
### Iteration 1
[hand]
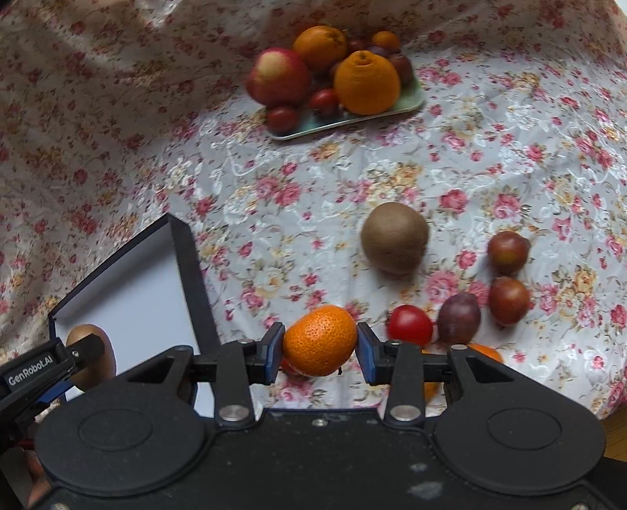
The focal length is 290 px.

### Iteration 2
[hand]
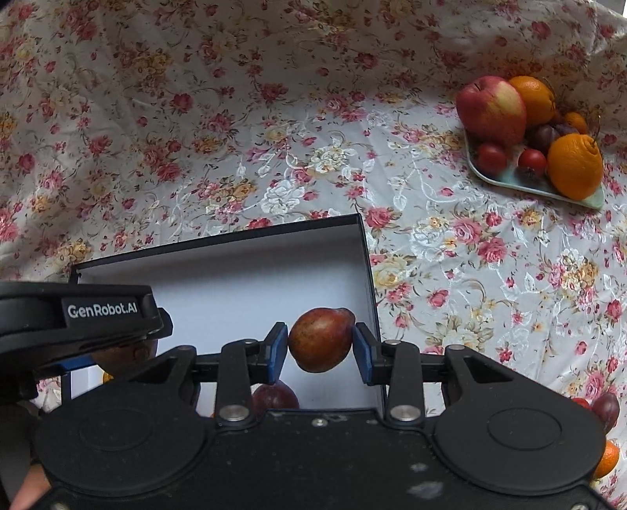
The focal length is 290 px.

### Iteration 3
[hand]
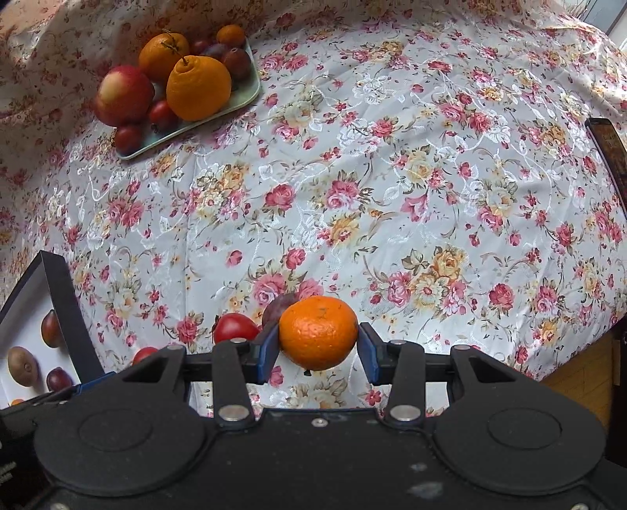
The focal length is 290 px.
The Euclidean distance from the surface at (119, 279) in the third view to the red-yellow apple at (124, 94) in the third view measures nineteen centimetres.

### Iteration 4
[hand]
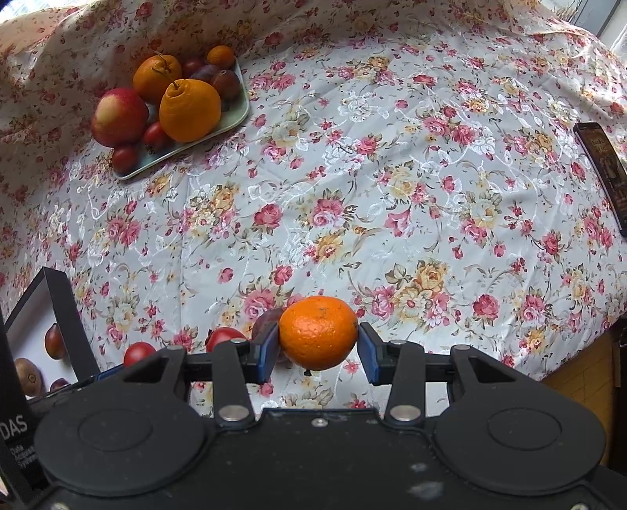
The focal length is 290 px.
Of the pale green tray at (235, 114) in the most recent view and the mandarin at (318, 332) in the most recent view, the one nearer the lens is the mandarin.
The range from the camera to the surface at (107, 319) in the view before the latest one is twenty-three centimetres.
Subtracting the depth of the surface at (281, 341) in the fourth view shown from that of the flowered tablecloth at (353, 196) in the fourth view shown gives thirteen centimetres.
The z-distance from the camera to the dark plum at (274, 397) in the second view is eighteen centimetres.
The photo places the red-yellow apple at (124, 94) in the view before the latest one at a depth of twenty-two centimetres.
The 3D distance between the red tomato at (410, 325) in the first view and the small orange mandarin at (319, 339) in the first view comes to ten centimetres.
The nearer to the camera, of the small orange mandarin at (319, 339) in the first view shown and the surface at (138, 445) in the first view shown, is the surface at (138, 445) in the first view shown.
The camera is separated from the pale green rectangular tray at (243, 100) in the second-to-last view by twenty-six centimetres.
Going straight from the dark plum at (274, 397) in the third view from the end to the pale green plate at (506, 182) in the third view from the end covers twenty-eight centimetres.
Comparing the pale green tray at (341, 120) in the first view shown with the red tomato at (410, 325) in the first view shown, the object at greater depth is the pale green tray.
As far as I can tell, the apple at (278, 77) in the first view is twenty-six centimetres from the camera.
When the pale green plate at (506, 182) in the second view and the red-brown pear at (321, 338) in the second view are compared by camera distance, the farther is the pale green plate.
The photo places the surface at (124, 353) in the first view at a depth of twenty-nine centimetres.
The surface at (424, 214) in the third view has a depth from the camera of twenty-three centimetres.
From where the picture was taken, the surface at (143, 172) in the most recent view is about twenty-eight centimetres away.
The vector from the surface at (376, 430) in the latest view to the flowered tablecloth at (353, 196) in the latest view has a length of twenty-two centimetres.
